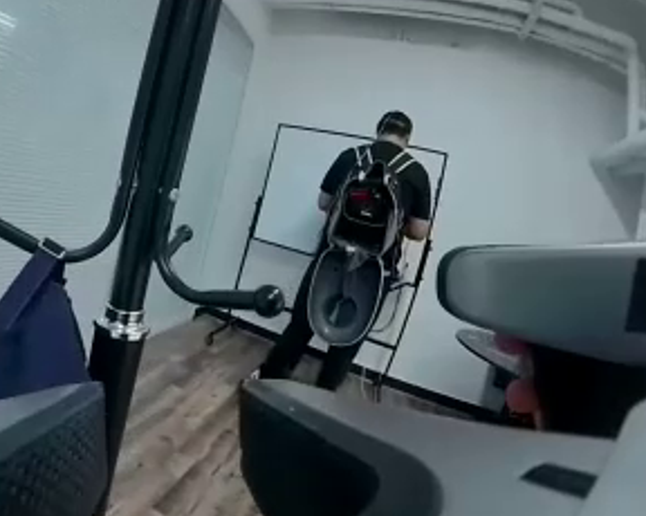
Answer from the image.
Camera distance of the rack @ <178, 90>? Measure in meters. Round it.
The depth is 0.23m.
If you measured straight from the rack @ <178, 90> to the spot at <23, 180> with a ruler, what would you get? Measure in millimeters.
approx 1082mm
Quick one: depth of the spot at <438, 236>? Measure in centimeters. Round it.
240cm from the camera.
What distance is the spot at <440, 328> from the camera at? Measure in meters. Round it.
It's about 2.41m away.
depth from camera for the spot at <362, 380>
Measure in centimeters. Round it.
Looks like 249cm.
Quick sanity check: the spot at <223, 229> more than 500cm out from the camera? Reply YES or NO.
NO
